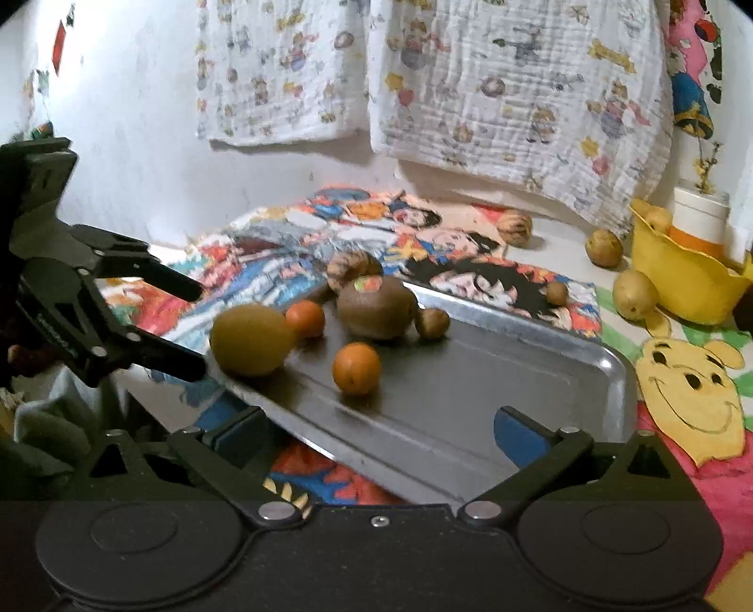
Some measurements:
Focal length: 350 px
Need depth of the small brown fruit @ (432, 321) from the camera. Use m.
0.284 meters
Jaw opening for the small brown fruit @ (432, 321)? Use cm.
2.9 centimeters
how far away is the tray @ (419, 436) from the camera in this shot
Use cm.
21.3 centimeters
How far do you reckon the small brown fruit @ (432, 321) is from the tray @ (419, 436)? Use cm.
10.3 centimeters
